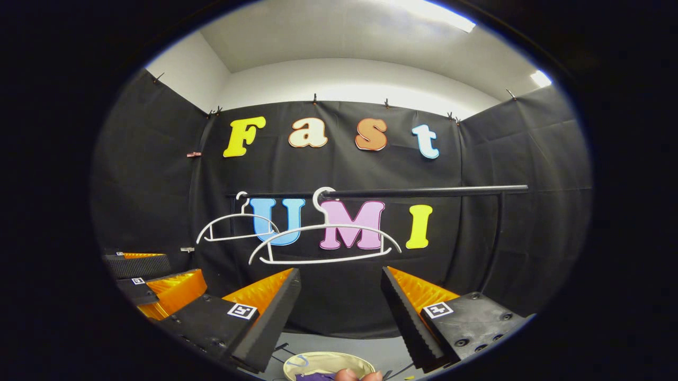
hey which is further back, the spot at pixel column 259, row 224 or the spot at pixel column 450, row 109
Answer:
The spot at pixel column 450, row 109
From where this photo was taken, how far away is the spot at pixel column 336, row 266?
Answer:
33.9 inches
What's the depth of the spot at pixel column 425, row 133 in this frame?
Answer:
38.5 inches
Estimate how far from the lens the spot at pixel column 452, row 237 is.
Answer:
37.0 inches
